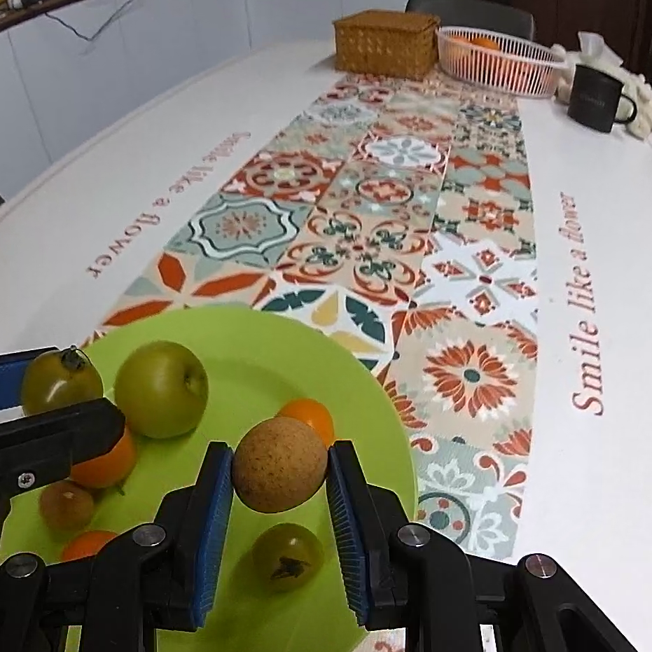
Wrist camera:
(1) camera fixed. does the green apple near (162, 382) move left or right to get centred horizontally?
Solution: right
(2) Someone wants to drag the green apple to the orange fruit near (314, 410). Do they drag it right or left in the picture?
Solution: right
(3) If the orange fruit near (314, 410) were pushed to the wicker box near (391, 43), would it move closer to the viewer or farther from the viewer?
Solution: farther
